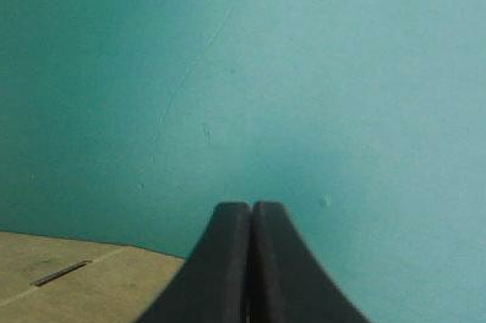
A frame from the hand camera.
Should the hand be moved left or right to match up with the teal-green cover near <127, 26>? -> left
How far forward is the teal-green cover near <127, 26>, measured from the fingertips along where the gripper points (m)? Just the number. -> 0.233
